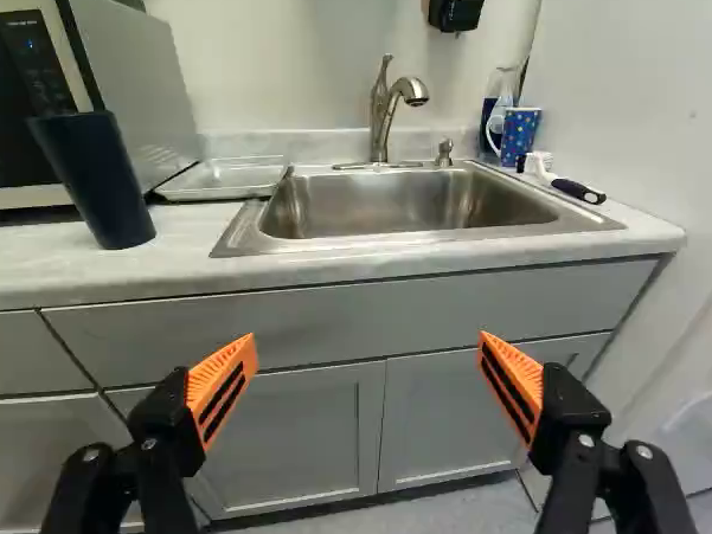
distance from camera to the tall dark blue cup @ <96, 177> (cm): 36.2
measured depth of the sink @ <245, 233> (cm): 44.7
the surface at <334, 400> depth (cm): 52.2
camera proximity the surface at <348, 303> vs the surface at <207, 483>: surface at <348, 303>
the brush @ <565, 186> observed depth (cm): 58.5
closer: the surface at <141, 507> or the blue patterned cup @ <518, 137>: surface at <141, 507>
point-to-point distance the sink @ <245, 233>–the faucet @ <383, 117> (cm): 49.1
